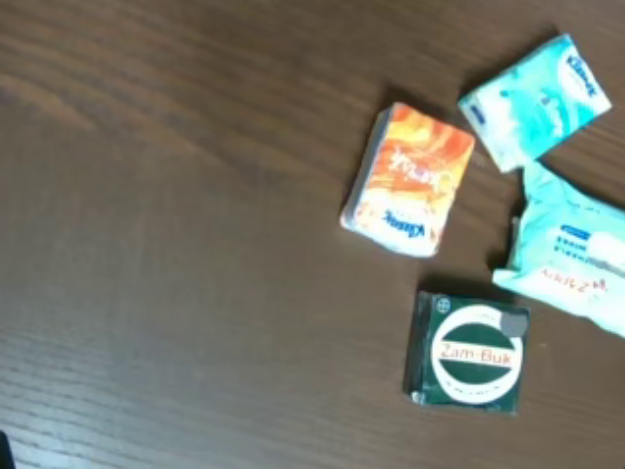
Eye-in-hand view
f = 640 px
Q: Measure the small teal pack near (527, 110) for me, longest side. [cm] Leave out the unit.
A: 7.6
Q: How much is the width of the small teal pack near (527, 110) (cm)? Leave out the unit.
A: 5.1
Q: How wide is the orange packet, for grasping purposes (cm)? Leave out the unit.
A: 5.5
